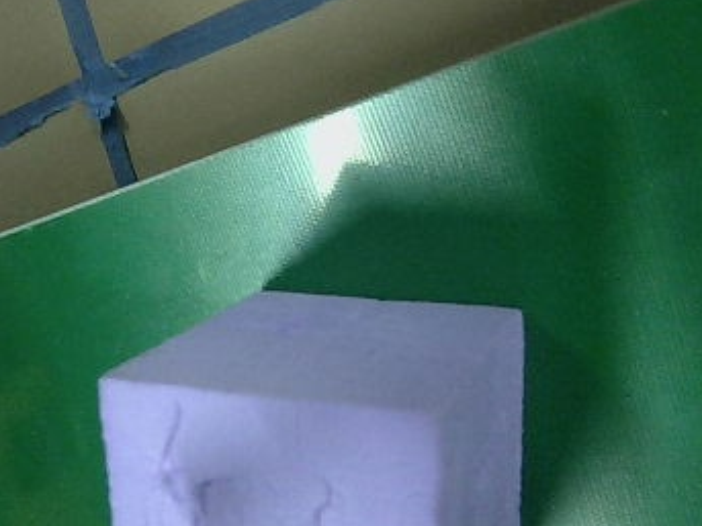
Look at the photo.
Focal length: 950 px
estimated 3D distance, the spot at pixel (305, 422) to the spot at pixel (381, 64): 14.2 centimetres
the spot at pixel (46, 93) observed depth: 30.4 centimetres
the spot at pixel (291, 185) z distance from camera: 19.8 centimetres
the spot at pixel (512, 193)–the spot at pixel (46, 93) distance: 18.4 centimetres
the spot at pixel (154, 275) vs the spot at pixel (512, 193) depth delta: 3.6 centimetres
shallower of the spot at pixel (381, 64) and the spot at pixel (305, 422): the spot at pixel (305, 422)
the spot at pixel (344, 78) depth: 26.3 centimetres
